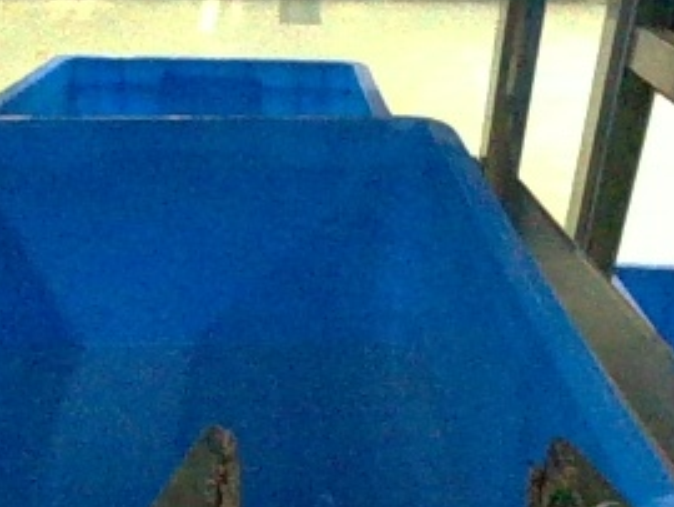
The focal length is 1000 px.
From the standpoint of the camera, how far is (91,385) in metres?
0.642

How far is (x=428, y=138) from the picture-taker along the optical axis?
2.074 ft

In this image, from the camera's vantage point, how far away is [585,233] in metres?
1.079

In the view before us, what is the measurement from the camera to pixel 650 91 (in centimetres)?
101.8

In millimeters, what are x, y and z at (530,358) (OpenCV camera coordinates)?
(77, 42, 404)

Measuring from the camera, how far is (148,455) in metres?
0.583

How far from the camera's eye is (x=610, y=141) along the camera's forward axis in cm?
102.5

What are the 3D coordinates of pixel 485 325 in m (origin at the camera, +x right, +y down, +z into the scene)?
(0.071, 0.035, 0.486)

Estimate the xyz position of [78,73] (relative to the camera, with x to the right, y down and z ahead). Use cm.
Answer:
(-27.1, -18.8, 103.1)

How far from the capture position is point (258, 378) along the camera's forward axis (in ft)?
2.160

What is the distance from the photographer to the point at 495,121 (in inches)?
42.25

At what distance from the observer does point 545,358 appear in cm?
38.4
